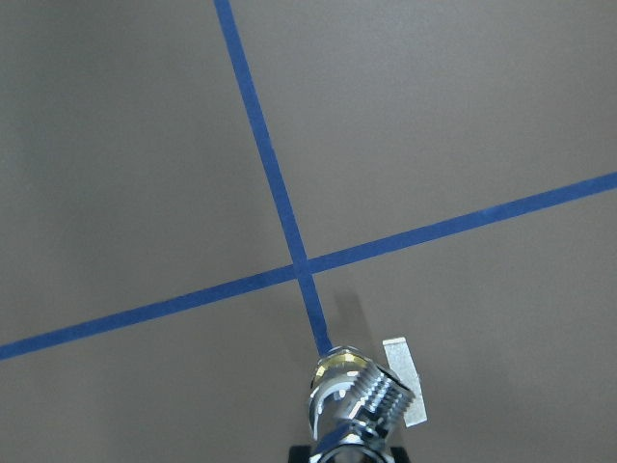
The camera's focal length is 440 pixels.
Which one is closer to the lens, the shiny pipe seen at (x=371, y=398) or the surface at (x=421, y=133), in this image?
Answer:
That's the shiny pipe seen at (x=371, y=398).
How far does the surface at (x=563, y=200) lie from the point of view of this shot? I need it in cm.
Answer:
It's 28.5 centimetres away.
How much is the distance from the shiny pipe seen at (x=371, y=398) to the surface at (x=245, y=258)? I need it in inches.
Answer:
That's roughly 5.2 inches.
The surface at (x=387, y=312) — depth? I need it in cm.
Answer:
Roughly 29.1 centimetres from the viewpoint.
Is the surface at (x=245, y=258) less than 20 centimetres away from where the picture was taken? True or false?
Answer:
False
